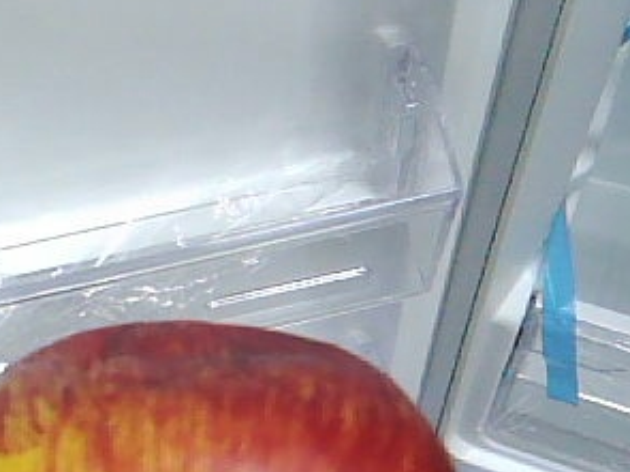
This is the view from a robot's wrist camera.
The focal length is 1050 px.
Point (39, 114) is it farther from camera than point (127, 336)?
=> Yes.
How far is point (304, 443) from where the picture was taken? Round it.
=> 9 cm.
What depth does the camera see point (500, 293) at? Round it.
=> 72 cm.
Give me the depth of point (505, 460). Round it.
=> 100 cm.
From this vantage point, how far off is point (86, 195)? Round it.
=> 54 cm.
